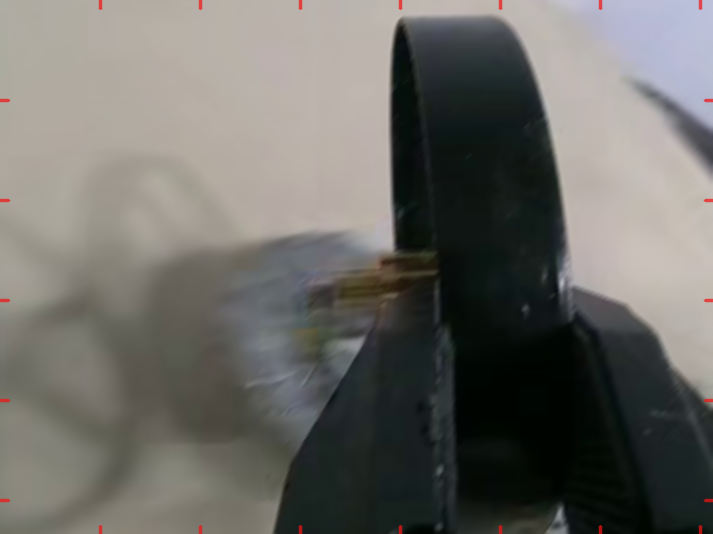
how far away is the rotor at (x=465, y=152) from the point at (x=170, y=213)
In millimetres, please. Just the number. 170
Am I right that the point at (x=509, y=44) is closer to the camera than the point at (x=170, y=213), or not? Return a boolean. true
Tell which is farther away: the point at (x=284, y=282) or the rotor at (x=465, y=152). point at (x=284, y=282)
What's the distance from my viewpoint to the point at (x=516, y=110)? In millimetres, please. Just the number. 90
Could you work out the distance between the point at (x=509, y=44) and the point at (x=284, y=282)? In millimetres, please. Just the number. 145
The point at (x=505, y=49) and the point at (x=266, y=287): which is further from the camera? point at (x=266, y=287)
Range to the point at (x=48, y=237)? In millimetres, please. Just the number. 210
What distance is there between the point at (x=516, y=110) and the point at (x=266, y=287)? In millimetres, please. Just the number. 151
